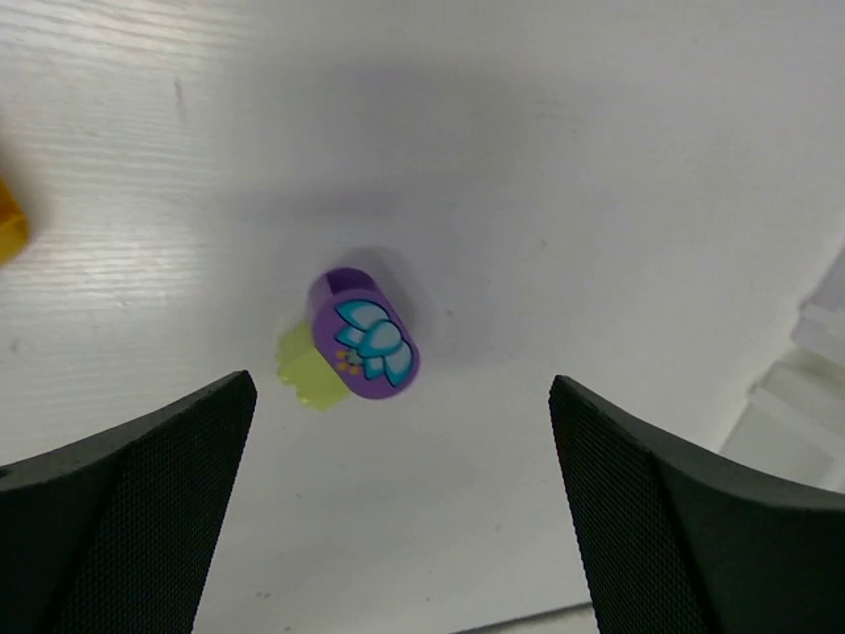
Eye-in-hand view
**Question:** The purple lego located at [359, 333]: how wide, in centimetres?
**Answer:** 3.9 cm wide.

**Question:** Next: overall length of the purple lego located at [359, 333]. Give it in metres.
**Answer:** Looks like 0.068 m.

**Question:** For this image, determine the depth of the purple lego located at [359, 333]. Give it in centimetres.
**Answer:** 23.9 cm from the camera.

